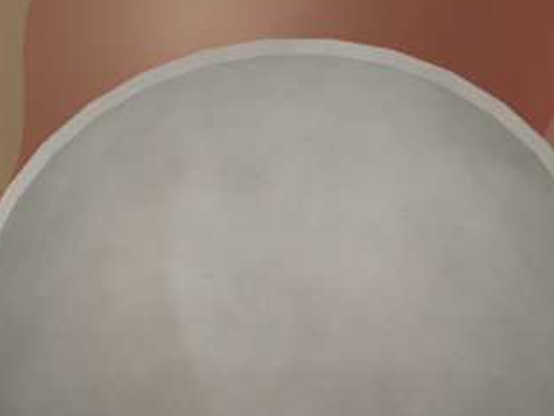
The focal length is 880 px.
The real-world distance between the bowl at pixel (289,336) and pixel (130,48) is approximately 93 mm.
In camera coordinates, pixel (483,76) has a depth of 242 mm.
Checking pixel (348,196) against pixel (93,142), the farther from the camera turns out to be pixel (348,196).
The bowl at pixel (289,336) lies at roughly 255 mm from the camera.
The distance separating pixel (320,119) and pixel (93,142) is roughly 60 mm.
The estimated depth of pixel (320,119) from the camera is 227 mm.
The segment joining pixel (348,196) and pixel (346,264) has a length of 20 mm.
